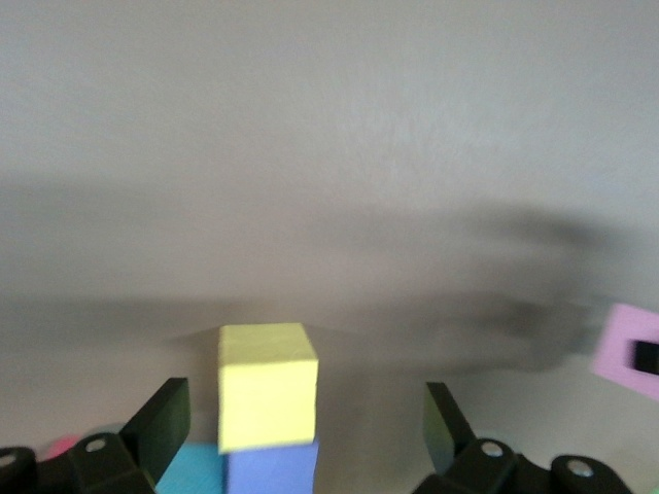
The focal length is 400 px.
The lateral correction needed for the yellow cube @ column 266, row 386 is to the left.
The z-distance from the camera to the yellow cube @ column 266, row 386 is 0.239 metres.
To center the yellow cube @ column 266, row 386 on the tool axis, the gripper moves 0.030 metres left and 0.025 metres down.
